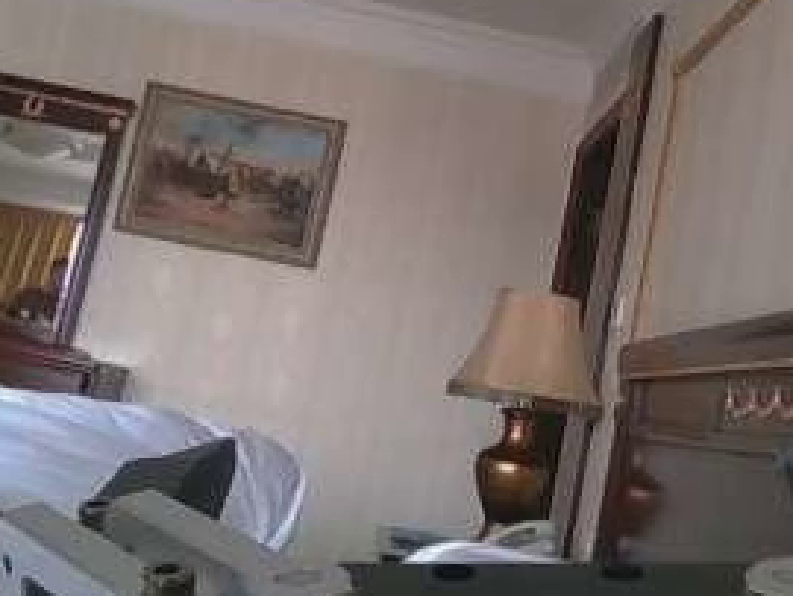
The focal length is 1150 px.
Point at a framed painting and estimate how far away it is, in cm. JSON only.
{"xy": [227, 174], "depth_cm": 438.7}
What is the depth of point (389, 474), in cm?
425.5
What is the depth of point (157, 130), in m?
4.39
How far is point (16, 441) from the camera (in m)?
1.66
